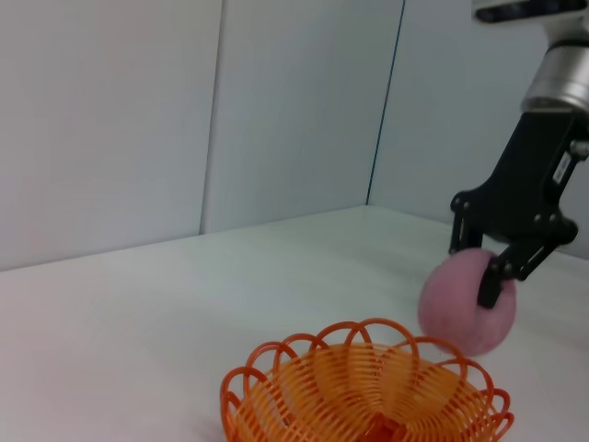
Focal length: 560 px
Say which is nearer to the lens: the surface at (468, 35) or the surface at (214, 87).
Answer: surface at (214, 87)
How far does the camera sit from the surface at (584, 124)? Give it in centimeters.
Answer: 38.5
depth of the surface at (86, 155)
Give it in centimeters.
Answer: 51.6
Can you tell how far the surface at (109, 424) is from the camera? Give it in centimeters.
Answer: 30.5
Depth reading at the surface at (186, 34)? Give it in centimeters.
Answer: 56.8
